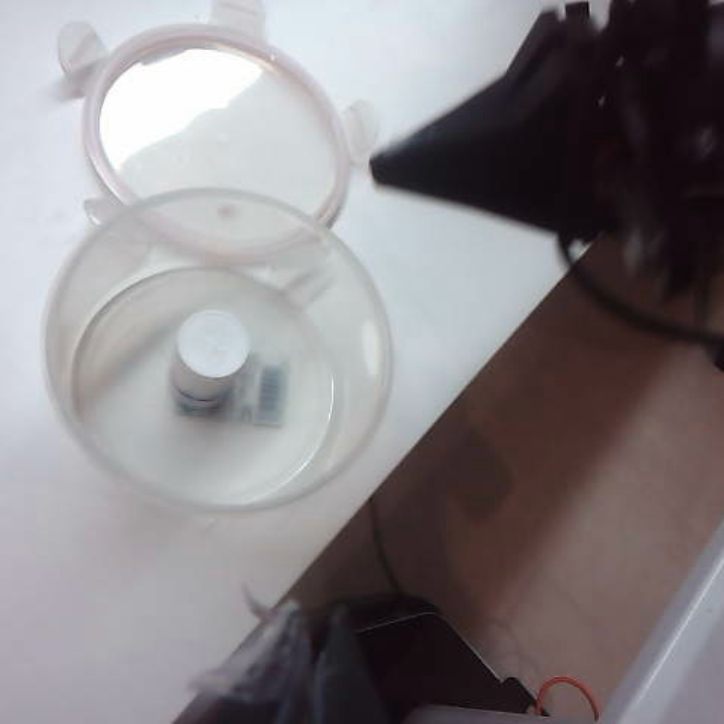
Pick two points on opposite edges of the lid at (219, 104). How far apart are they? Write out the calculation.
Physical size ≈ 18.2 cm
Edges: (80, 90), (374, 120)
Size in pixels = √((374 − 80)² + (120 − 90)²) = 296 px
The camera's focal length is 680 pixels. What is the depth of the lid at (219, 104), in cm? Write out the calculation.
Distance = focal length × physical size / size in pixels = 680 × 18.2 / 296 = 41.8 cm
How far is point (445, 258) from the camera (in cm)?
45.6
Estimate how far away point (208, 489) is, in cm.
35.7
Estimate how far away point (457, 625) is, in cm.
119.4
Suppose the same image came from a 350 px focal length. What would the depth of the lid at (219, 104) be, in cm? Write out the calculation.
Distance = focal length × physical size / size in pixels = 350 × 18.2 / 296 = 21.5 cm
